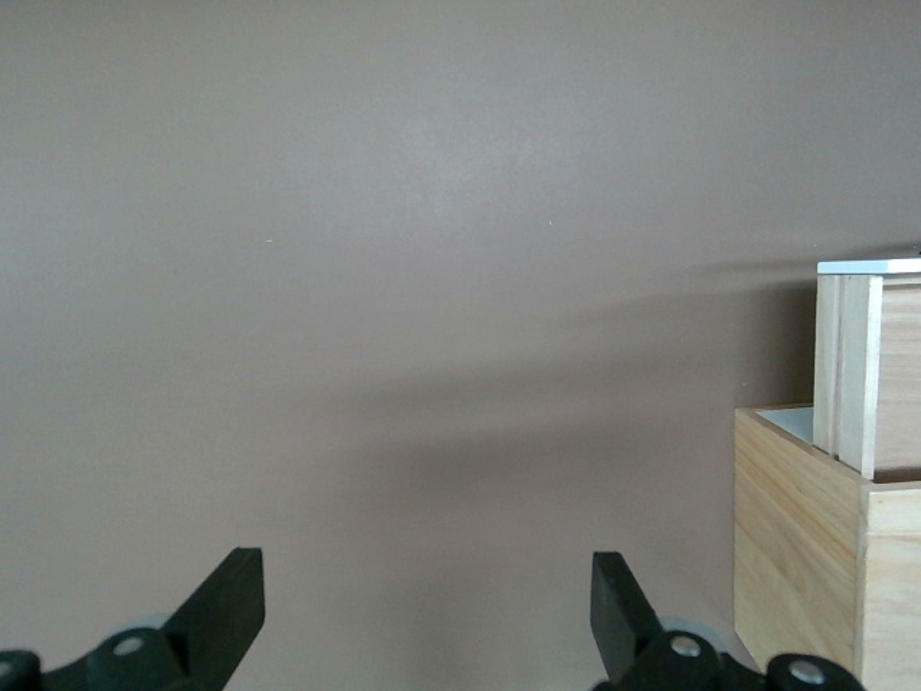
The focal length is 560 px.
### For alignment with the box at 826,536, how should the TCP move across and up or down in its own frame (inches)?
Right by 11.1 inches; down by 3.9 inches.

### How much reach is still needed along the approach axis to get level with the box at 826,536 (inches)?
9.6 inches.

